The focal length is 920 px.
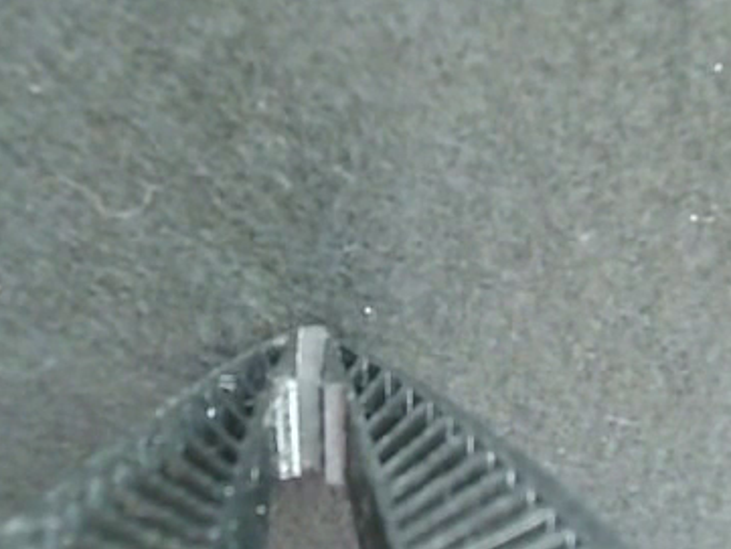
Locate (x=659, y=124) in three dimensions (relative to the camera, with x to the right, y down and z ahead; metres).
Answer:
(0.046, -0.023, 0.141)

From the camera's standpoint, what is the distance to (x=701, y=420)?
0.527 feet

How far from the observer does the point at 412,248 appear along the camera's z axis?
0.482 feet

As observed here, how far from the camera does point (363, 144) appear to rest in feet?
0.460

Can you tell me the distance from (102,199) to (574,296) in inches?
2.99

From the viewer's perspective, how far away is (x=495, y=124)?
13.9cm

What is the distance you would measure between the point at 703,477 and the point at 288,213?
8.7 cm

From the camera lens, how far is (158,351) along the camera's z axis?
0.147 meters

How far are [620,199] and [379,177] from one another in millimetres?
39

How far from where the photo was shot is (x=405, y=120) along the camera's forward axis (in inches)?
5.45

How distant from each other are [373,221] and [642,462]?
65mm

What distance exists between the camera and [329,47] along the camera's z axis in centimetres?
13.3

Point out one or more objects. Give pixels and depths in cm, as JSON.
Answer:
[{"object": "bare table", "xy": [618, 29], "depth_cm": 13.5}]

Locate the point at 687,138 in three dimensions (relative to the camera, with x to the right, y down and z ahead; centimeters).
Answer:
(5.0, -2.1, 14.2)

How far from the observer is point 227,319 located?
14.5 cm
